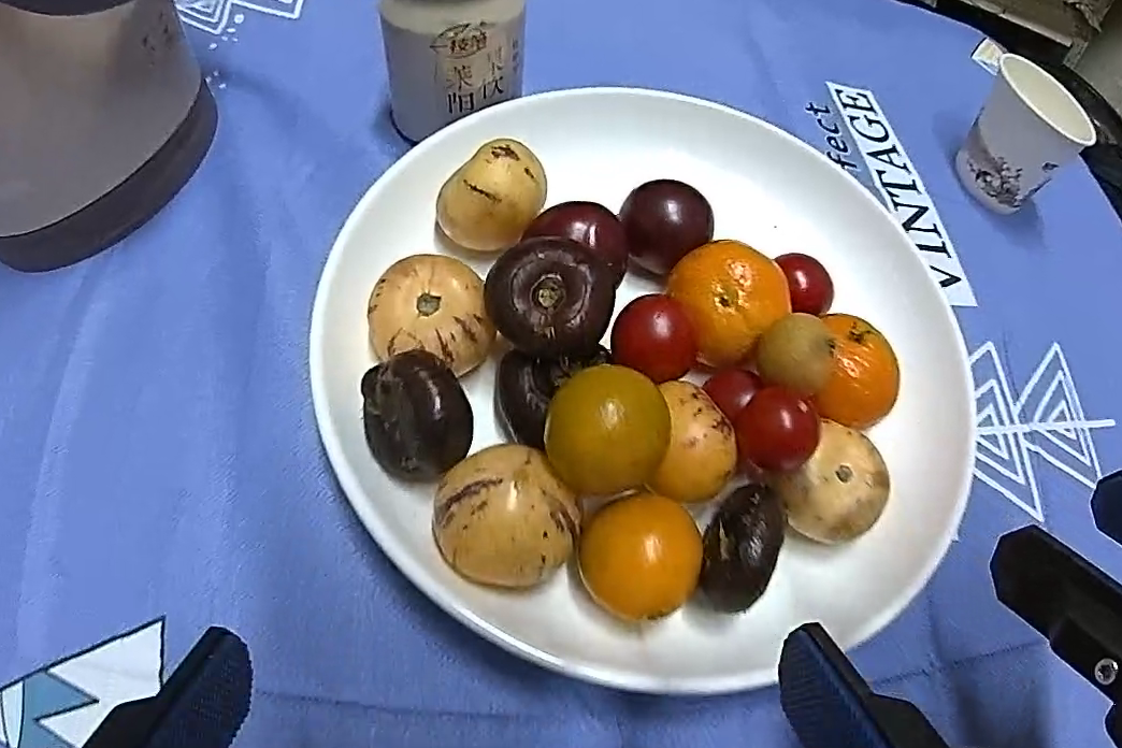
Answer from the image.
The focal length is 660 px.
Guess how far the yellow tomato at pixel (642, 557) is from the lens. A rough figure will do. 18 centimetres, roughly.
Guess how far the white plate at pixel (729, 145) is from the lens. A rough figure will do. 28 centimetres, roughly.
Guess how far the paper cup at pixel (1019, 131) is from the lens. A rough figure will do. 26 centimetres, roughly.
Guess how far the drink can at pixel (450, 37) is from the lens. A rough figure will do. 23 centimetres, roughly.
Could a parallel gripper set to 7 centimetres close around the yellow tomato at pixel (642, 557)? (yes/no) yes
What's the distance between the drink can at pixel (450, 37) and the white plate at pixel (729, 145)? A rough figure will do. It comes to 14 centimetres.
